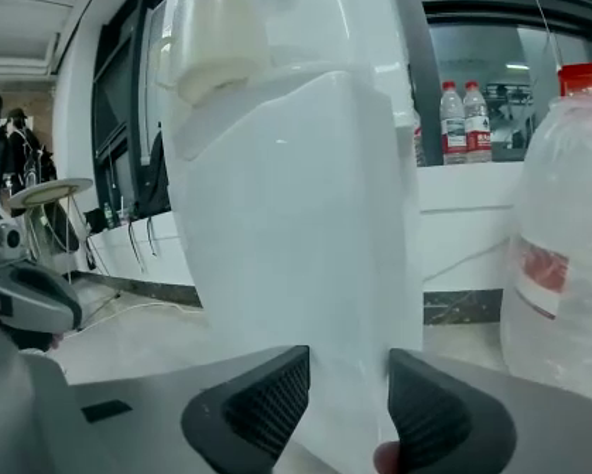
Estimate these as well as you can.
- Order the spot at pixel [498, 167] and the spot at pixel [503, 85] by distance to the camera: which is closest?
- The spot at pixel [498, 167].
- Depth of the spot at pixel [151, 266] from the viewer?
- About 95.8 centimetres.
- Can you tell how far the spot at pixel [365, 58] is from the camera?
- About 14.0 centimetres.
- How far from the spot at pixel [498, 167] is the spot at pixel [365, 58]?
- About 38.0 centimetres.
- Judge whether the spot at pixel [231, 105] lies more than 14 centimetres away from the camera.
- Yes.
